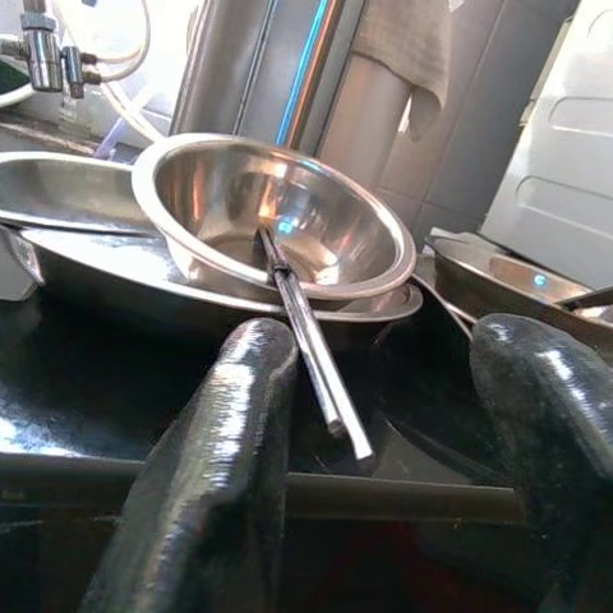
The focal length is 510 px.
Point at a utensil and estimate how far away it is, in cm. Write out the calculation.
Position in the image: (206, 188)
Edge pixels: (134, 191), (412, 246)
Size in pixels = √((412 − 134)² + (246 − 191)²) = 283 px
Actual size ≈ 12.2 cm
Distance = focal length × actual size / size in pixels = 510 × 12.2 / 283 = 22.0 cm
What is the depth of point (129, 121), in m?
0.52
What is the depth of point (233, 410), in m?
0.07
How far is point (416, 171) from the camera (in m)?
0.73
